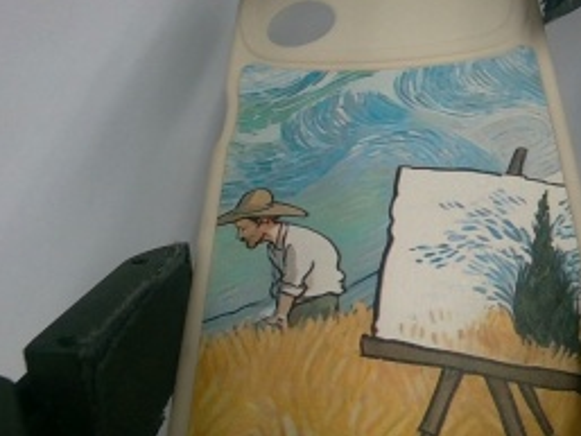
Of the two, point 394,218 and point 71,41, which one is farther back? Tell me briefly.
My answer is point 71,41.
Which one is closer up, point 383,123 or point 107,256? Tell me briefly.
Point 383,123 is the nearer one.
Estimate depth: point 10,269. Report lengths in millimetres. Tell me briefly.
Around 198mm.
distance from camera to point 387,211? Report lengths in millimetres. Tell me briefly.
Estimated at 90mm.
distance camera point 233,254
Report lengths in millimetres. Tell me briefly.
Close to 92mm.
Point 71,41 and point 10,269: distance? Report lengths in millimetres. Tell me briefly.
About 123mm.
